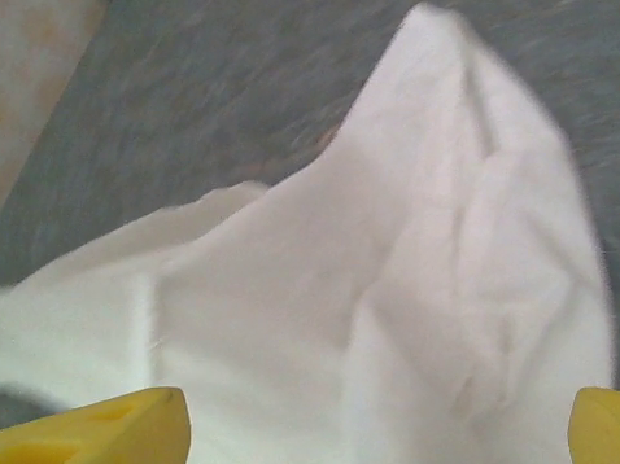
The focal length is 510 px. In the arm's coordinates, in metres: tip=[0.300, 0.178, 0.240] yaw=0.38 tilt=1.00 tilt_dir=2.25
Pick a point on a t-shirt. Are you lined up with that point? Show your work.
T-shirt: pixel (411, 278)
Where the gripper would land if lowered straight down: (544, 458)
Offset right in the picture ≈ -0.069 m
Offset up in the picture ≈ 0.110 m
Picture right, in the arm's axes = (cos(yaw), sin(yaw)) = (cos(0.38), sin(0.38)) = (0.929, 0.371)
Picture up, in the arm's axes = (-sin(yaw), cos(yaw)) = (-0.371, 0.929)
Move = offset right × picture right + offset up × picture up = -0.069 × (0.929, 0.371) + 0.110 × (-0.371, 0.929) = (-0.105, 0.077) m
Goal = tip + move = (0.300, 0.178) + (-0.105, 0.077) = (0.195, 0.255) m
Length of the move = √((-0.105)² + 0.077²) = 0.130 m
Lined up (within 0.02 m)? 0.130 ≥ 0.02, so no
